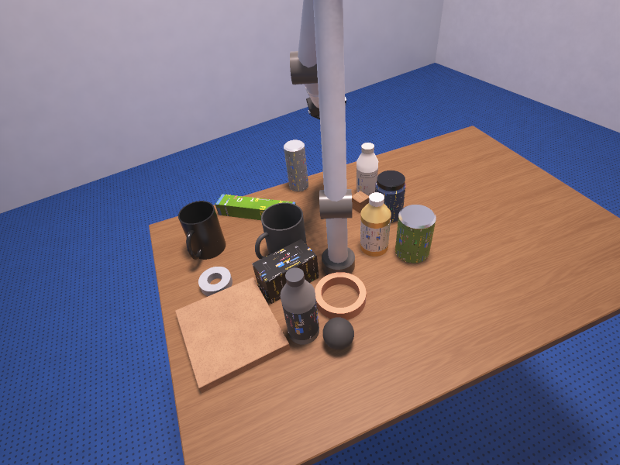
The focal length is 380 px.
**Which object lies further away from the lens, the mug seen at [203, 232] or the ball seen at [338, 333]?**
The mug

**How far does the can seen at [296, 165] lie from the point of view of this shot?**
38.7 inches

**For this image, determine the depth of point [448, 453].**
54.3 inches

